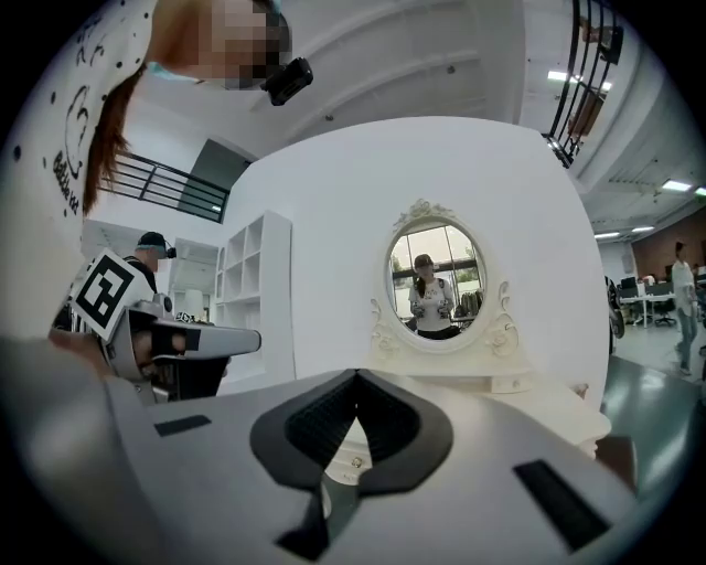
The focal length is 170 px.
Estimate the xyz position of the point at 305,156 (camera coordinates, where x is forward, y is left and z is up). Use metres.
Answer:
(1.395, 0.505, 1.304)

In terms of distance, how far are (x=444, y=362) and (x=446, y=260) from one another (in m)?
0.45

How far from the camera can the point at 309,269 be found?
115.2 cm

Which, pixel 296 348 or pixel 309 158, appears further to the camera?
pixel 309 158

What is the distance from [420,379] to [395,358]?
0.499ft

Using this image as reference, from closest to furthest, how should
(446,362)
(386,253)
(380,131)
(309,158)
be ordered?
(446,362)
(386,253)
(380,131)
(309,158)

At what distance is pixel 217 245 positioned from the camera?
7.965 ft

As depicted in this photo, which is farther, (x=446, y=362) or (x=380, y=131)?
(x=380, y=131)

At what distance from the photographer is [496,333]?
538 millimetres

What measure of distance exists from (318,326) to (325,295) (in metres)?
0.21

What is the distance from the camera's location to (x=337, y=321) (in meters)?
0.99

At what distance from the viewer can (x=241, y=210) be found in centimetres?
208.6

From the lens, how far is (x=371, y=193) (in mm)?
940

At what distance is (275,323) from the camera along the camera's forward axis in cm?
107.9

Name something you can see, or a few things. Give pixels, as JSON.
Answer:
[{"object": "mirror", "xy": [436, 277]}]

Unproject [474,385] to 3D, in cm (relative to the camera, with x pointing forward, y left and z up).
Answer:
(50.2, -46.1, -38.6)

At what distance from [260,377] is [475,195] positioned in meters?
1.59

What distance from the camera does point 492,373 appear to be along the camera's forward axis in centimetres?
46.1
